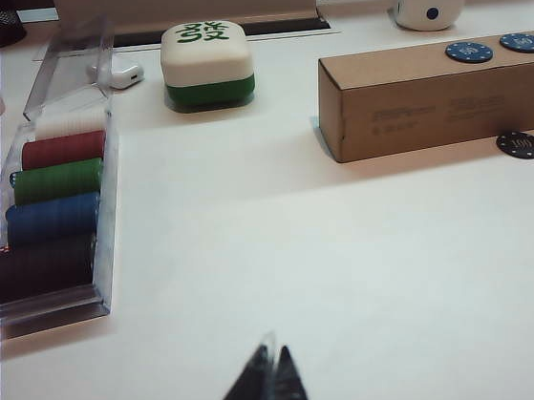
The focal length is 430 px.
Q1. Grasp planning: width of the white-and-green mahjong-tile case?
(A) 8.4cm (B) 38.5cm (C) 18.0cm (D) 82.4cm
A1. A

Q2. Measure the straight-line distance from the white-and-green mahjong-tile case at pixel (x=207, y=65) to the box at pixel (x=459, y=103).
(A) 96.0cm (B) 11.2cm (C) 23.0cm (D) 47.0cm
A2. C

